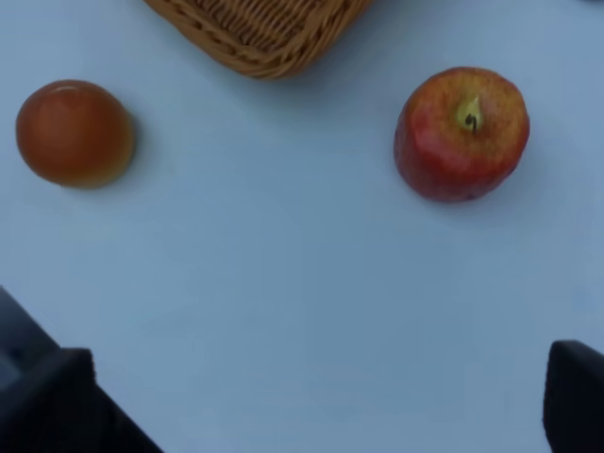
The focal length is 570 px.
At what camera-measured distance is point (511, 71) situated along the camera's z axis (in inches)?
15.51

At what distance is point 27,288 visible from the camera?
14.12 inches

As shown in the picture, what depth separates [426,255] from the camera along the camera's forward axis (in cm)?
36.6

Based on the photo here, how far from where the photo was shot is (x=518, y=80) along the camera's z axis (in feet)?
1.288

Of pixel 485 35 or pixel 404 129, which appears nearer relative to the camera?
pixel 404 129

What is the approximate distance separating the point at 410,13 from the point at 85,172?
24.4 cm

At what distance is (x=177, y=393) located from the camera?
0.346 metres

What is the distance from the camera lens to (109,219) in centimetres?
36.8

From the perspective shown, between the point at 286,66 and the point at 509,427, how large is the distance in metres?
0.248

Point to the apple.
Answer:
[462,132]

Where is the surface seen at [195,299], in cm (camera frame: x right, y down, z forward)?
(-6.6, 4.3, 35.8)

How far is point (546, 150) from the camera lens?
382mm

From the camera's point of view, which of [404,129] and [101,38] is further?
[101,38]

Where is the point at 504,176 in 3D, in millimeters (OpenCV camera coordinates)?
(113, -30, 316)

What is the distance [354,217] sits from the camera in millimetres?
370

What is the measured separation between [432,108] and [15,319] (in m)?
0.281

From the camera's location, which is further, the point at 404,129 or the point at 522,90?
the point at 522,90

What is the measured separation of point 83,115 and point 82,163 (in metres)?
0.028
